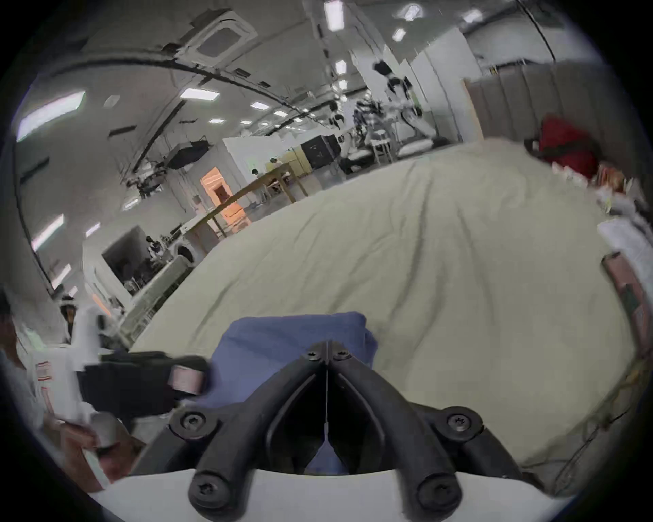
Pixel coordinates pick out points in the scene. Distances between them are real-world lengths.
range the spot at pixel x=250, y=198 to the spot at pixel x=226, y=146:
227.2 cm
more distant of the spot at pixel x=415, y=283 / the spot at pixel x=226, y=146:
the spot at pixel x=226, y=146
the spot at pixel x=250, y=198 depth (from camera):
675.1 cm
